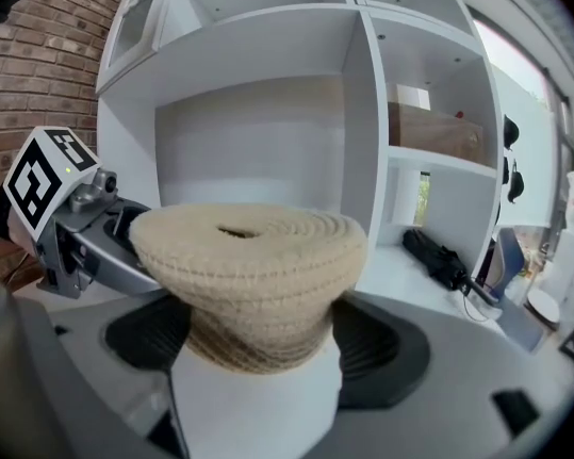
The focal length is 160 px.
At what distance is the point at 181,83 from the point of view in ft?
0.99

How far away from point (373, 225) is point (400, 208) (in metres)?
0.41

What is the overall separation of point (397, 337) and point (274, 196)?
56.2cm

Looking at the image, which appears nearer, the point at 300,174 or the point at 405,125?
the point at 405,125

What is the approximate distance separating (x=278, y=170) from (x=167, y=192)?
0.54 metres

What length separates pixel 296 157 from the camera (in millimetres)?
520

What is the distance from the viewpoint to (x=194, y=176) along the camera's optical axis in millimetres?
583

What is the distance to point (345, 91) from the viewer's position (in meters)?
0.31

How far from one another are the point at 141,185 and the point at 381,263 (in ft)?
2.73

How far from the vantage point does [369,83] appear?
7.16 inches

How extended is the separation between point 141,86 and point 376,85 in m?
0.60

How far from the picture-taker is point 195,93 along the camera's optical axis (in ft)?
1.25

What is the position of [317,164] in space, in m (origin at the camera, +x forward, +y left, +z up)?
(0.521, -0.109, 0.220)

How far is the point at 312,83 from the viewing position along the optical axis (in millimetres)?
419

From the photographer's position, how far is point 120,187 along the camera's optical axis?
0.36 meters

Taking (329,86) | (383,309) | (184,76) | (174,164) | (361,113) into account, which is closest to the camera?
(383,309)

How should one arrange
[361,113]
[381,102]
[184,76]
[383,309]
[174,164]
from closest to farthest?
1. [383,309]
2. [381,102]
3. [361,113]
4. [184,76]
5. [174,164]

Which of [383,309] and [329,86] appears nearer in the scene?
[383,309]

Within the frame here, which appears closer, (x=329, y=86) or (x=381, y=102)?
(x=381, y=102)

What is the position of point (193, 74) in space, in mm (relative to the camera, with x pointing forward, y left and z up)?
(272, 243, 419)

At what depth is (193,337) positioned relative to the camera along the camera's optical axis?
0.241 feet

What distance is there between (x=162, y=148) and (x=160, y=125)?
116 mm

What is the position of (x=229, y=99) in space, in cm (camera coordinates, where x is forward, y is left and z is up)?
(46.0, 20.4, 48.2)
